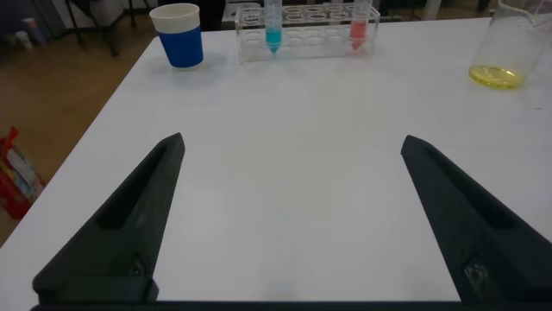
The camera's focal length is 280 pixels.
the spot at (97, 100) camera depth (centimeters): 178
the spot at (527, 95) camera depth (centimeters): 40
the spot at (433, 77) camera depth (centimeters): 44
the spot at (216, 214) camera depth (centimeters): 27
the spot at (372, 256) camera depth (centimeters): 24
